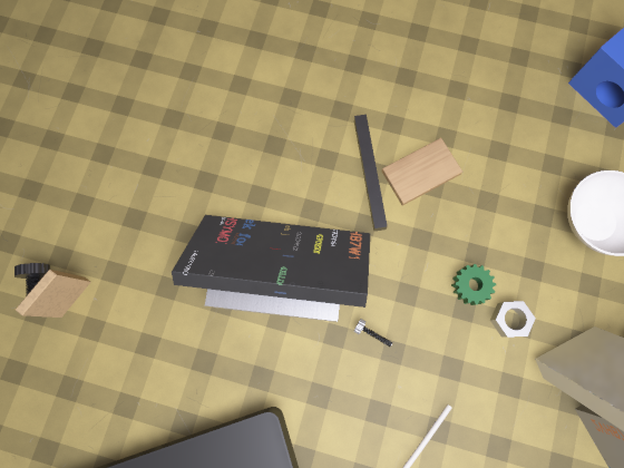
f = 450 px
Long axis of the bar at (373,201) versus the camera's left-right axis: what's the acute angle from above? 82°
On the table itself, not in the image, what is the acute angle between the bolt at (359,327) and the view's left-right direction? 30°
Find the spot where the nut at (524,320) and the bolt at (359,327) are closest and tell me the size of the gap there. 9.7 centimeters
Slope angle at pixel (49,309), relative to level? 90°
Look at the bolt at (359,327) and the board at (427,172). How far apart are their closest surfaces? 12.1 centimeters
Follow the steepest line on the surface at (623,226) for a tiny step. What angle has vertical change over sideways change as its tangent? 46°
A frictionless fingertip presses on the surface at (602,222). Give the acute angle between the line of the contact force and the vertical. 0°
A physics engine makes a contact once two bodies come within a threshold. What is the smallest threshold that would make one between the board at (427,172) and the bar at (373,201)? 0.6 centimeters
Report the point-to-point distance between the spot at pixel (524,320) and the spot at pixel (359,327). 15.6 centimeters
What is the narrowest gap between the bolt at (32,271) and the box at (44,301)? 1.3 centimeters
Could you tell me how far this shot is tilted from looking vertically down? 13°
